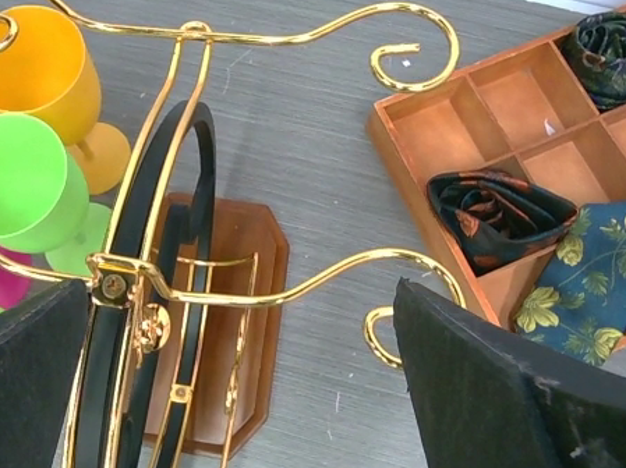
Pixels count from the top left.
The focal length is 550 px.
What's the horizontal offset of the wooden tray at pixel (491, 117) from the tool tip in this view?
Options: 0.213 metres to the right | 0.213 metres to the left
0.213 metres to the right
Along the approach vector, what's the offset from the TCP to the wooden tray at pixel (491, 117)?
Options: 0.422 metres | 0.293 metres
0.293 metres
